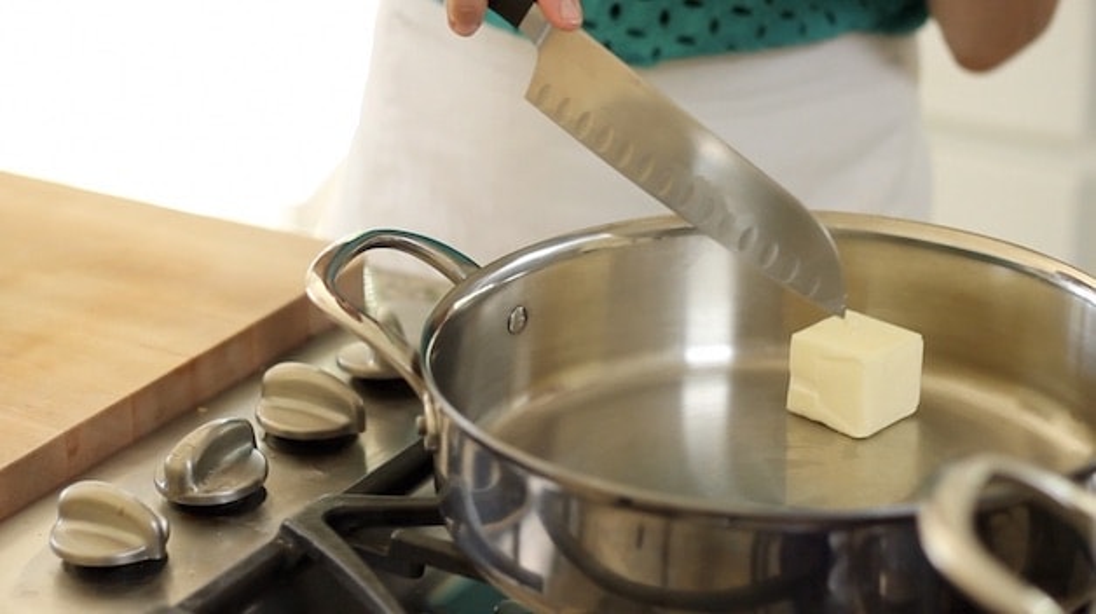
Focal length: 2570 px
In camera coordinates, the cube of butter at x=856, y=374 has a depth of 1040 millimetres.
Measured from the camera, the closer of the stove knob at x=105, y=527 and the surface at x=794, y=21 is the stove knob at x=105, y=527.
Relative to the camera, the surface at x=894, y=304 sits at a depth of 1114 millimetres.
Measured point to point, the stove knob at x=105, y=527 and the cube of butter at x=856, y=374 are 305 millimetres apart.
